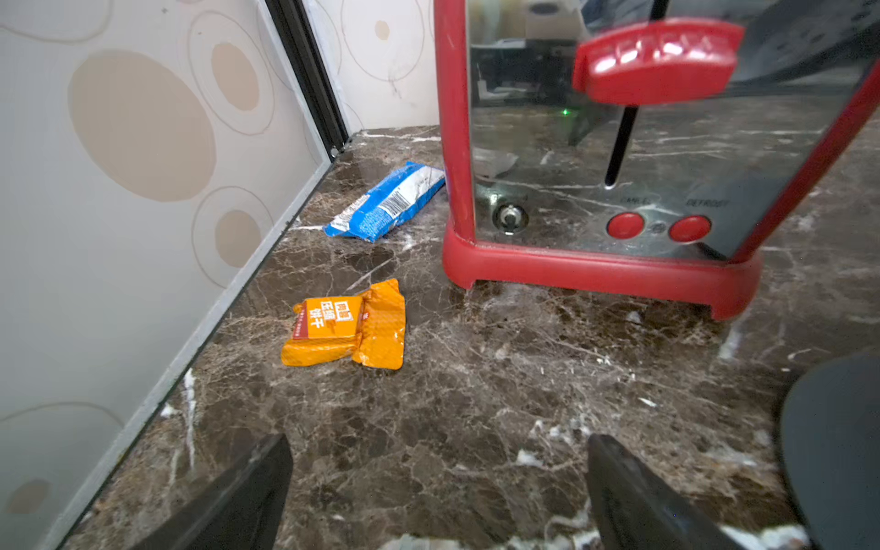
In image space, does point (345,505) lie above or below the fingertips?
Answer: Below.
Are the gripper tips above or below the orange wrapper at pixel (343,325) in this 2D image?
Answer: Below.
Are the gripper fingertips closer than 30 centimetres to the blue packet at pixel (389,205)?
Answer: Yep.
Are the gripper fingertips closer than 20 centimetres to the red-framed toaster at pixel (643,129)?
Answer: Yep.
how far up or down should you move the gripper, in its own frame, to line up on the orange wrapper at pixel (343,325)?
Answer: Down by 2.8 centimetres.
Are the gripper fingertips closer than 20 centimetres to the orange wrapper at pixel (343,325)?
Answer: Yep.
